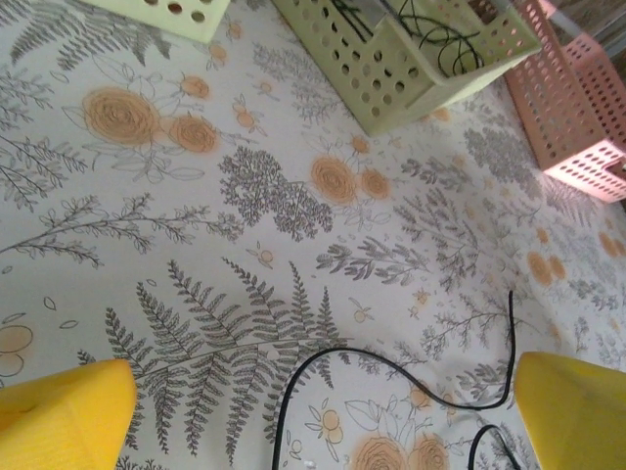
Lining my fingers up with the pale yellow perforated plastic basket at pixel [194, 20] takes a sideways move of 8.5 cm to the left.
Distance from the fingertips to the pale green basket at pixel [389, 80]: 25.9 cm.
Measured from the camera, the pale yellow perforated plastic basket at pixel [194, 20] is 25.4 cm away.
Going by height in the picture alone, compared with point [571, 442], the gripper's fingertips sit higher.
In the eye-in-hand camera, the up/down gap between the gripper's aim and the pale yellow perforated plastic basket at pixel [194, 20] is 9.1 cm up.
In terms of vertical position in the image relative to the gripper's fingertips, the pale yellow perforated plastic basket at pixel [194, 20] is further up.
